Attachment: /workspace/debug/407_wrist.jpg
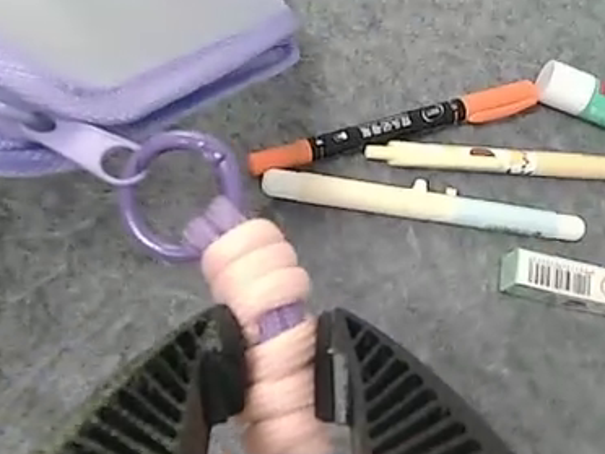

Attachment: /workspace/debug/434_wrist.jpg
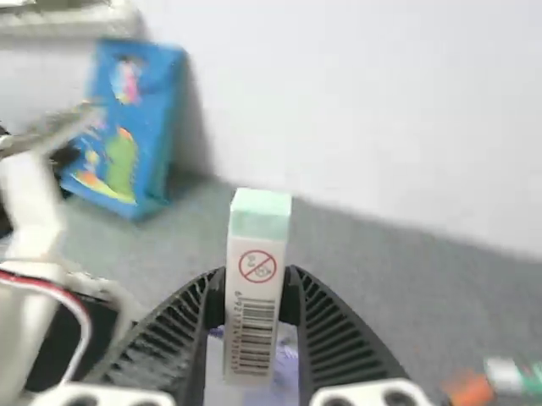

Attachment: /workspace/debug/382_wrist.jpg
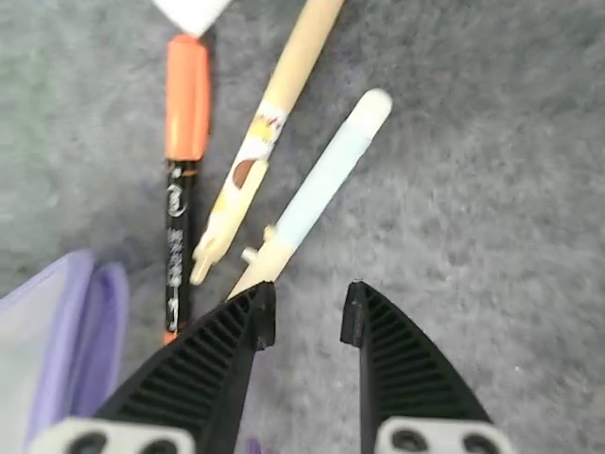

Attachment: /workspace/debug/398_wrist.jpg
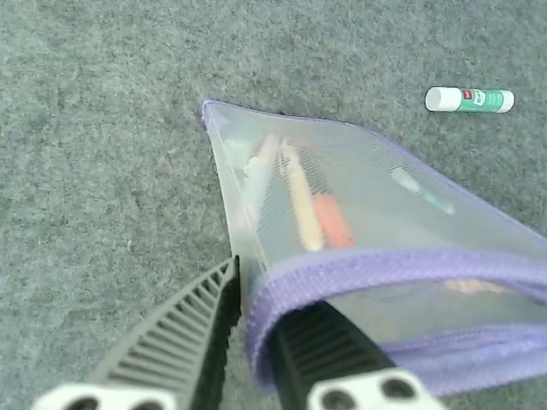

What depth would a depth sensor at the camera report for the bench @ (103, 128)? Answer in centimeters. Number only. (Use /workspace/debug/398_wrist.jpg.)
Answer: 25.6
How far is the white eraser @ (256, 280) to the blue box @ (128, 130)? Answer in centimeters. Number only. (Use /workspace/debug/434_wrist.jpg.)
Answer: 55.9
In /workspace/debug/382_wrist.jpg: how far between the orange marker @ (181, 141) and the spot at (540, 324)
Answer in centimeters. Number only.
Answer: 15.9
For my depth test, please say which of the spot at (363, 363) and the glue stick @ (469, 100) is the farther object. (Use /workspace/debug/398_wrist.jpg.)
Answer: glue stick @ (469, 100)
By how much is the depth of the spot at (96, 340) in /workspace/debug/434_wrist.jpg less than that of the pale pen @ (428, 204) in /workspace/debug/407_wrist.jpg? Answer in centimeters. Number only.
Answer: 16.3
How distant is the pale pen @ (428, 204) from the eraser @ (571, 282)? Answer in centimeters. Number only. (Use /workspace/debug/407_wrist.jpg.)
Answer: 6.7
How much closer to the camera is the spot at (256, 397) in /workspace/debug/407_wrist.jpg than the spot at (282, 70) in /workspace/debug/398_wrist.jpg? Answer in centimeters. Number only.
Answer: 17.1
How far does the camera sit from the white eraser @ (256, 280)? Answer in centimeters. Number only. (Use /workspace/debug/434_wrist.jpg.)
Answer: 11.0
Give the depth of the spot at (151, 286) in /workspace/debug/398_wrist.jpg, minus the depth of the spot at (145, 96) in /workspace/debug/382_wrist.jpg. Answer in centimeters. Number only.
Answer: 9.3
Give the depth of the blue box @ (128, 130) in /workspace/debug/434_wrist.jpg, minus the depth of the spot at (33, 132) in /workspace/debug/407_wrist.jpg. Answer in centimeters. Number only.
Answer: 44.2
